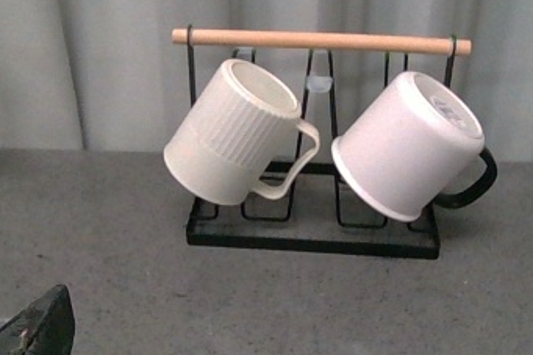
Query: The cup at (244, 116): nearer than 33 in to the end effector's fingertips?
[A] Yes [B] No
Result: [A] Yes
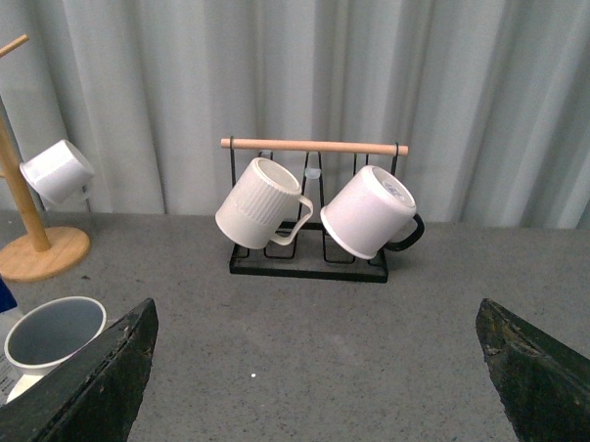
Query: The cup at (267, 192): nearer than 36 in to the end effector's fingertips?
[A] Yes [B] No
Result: [A] Yes
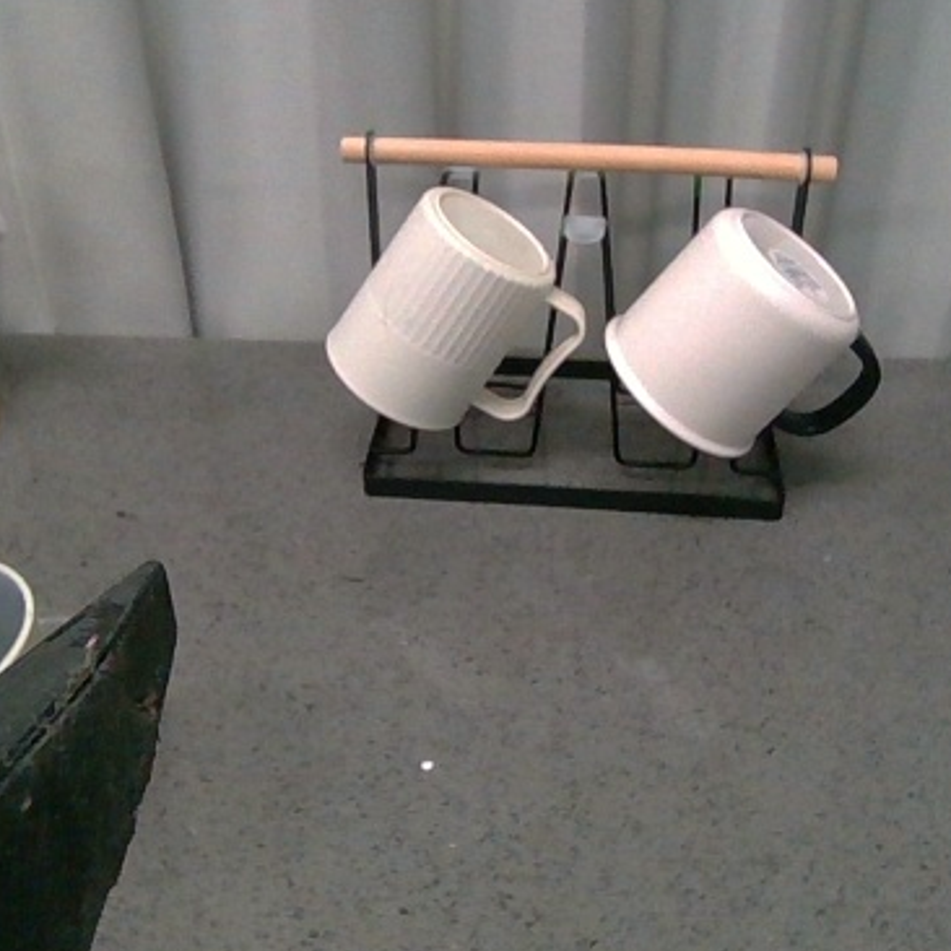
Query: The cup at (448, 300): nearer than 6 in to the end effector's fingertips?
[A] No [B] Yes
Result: [A] No
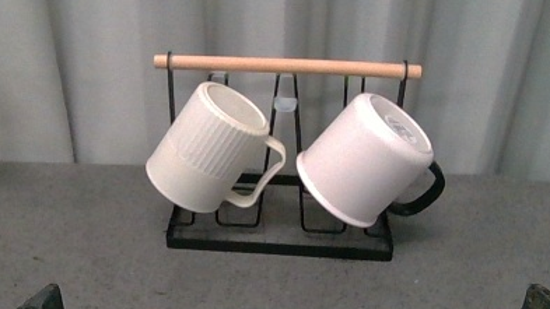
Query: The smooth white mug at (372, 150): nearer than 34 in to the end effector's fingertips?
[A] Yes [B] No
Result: [A] Yes
